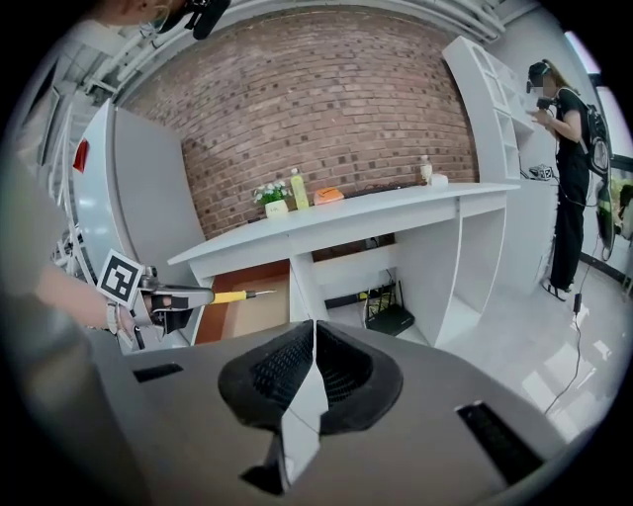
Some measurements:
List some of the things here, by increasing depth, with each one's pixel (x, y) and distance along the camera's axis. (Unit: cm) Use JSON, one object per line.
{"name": "white bottle", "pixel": [426, 167], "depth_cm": 71.3}
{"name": "yellow-green bottle", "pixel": [297, 181], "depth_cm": 74.2}
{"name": "orange tissue pack", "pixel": [331, 194], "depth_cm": 76.4}
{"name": "black router", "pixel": [392, 318], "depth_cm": 77.3}
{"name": "white flower pot", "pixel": [276, 209], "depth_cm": 77.7}
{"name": "white shelf", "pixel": [332, 271], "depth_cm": 84.1}
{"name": "white shelf", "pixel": [350, 314], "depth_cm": 94.4}

